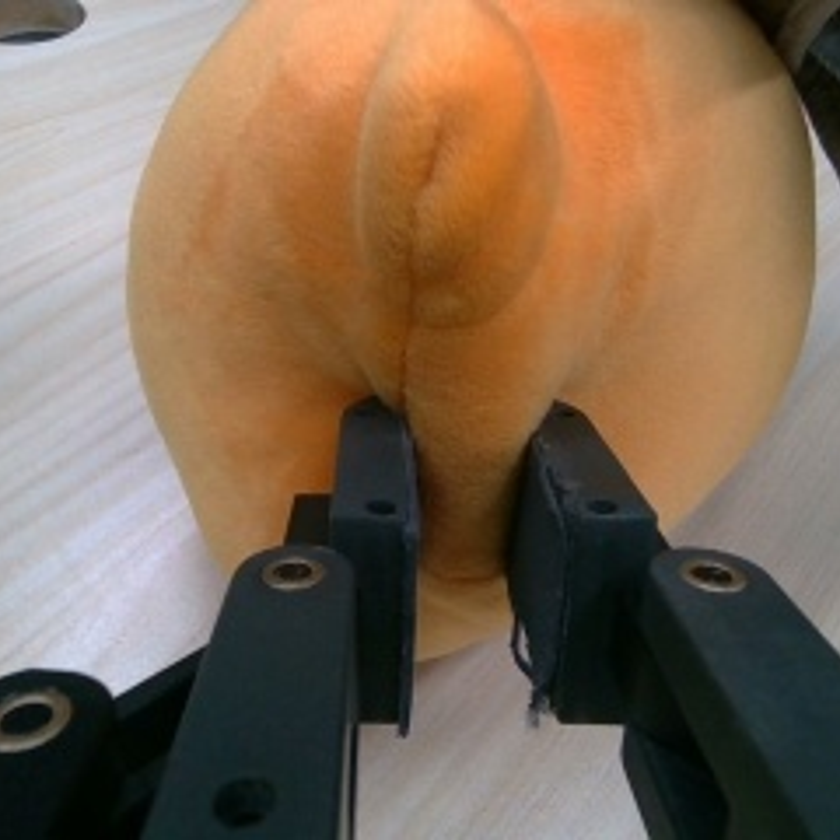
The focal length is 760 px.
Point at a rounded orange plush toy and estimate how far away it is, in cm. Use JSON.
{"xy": [477, 204], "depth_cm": 7.7}
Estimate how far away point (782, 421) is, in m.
0.212
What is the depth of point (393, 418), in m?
0.095
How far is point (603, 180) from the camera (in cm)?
8.7
